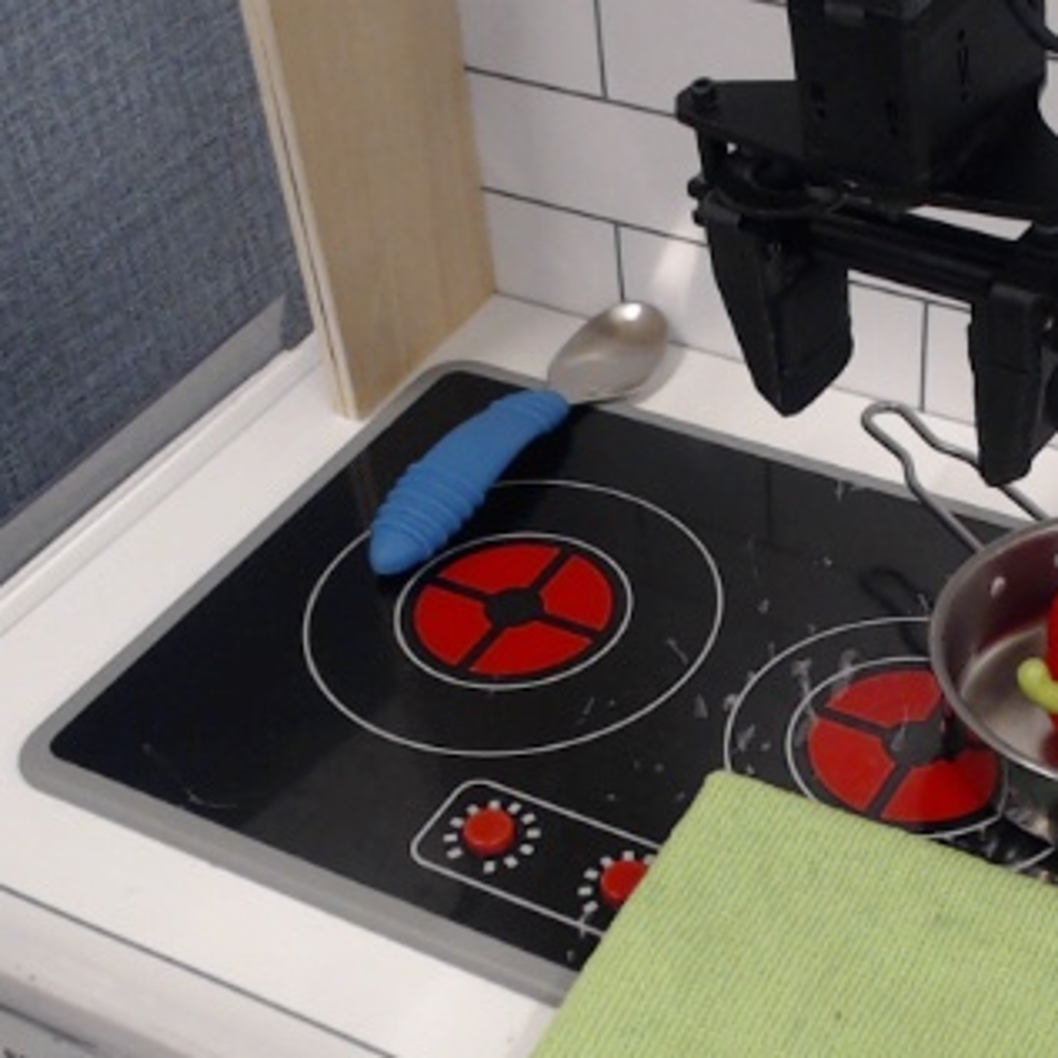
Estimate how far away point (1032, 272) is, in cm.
38.2
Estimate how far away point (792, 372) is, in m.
0.440
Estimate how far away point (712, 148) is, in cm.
41.8
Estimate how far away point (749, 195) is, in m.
0.412
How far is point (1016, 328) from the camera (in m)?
0.383
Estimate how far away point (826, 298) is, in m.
0.440
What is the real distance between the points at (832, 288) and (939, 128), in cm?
7.0
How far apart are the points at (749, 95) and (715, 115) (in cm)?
0.9
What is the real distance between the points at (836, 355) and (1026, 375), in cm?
7.3
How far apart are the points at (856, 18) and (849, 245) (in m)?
0.056
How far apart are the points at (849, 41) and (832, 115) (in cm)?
1.7
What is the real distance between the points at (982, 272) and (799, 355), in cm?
5.9
